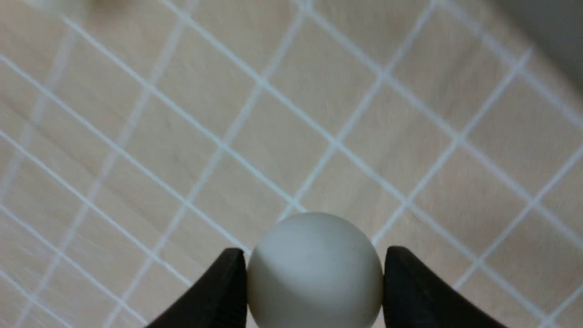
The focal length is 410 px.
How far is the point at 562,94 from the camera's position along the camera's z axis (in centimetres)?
19.8

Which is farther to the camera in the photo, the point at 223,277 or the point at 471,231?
the point at 471,231

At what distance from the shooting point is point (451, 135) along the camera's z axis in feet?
0.687

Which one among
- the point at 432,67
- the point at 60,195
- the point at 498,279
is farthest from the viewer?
the point at 60,195

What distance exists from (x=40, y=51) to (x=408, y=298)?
0.768 ft

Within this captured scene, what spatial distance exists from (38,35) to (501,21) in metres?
0.239

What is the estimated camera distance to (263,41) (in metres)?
0.210

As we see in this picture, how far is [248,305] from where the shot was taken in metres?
0.114

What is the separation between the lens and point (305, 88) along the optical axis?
0.213m

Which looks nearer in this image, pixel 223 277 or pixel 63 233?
pixel 223 277

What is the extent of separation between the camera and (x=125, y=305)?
0.850 ft

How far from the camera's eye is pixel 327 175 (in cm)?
22.3

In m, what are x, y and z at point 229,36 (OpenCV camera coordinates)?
(-0.036, -0.069, 0.211)

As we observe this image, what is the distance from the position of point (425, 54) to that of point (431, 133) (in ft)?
0.128

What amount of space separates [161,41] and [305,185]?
10.7 centimetres

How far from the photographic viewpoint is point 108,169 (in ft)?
0.788

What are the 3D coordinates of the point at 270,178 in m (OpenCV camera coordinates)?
(-0.016, 0.004, 0.228)

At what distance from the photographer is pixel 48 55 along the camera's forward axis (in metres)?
0.228

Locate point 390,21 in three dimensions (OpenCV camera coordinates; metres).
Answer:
(0.043, -0.072, 0.199)

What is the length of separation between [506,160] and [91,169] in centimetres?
22.8

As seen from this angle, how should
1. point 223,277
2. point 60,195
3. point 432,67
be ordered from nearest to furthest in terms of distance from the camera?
1. point 223,277
2. point 432,67
3. point 60,195

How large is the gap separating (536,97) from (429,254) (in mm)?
95

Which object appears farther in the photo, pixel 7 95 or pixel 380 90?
pixel 7 95
